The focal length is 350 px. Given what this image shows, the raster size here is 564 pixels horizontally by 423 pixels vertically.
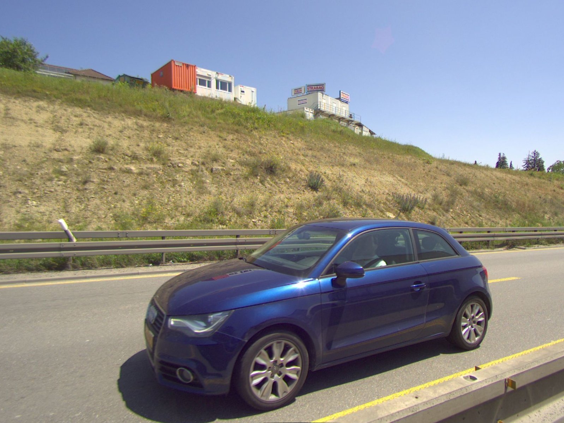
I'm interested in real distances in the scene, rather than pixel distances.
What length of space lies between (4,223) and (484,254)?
42.0 ft

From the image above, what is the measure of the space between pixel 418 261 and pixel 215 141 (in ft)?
58.7

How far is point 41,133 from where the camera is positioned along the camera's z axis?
1581 cm

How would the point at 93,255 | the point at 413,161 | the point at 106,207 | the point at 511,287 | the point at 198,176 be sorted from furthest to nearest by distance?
the point at 413,161, the point at 198,176, the point at 106,207, the point at 93,255, the point at 511,287

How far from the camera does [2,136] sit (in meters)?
14.7

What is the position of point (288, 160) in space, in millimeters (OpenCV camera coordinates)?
(441, -2942, 20809)

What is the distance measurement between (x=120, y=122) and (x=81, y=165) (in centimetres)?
463

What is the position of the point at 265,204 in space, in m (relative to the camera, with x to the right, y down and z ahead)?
(-0.70, -0.32, 15.87)

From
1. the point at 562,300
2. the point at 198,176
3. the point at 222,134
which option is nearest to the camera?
the point at 562,300

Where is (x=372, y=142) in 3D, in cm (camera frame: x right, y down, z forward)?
(734, -538, 2771)

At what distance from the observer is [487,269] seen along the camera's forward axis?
3882mm

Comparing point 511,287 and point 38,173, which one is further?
point 38,173

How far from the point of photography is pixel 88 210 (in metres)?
12.5

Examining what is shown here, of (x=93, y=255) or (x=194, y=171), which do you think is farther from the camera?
(x=194, y=171)

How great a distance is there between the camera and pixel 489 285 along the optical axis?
12.7 feet

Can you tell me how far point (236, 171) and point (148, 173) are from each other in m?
4.19

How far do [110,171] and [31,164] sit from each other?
2.60m

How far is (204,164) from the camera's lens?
1746cm

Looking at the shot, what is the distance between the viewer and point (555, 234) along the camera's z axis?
1837 cm

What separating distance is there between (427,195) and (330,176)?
7.23 meters

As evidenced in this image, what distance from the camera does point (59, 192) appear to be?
503 inches

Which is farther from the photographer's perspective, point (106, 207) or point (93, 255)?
point (106, 207)

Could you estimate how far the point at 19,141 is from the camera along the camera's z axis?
48.4 feet
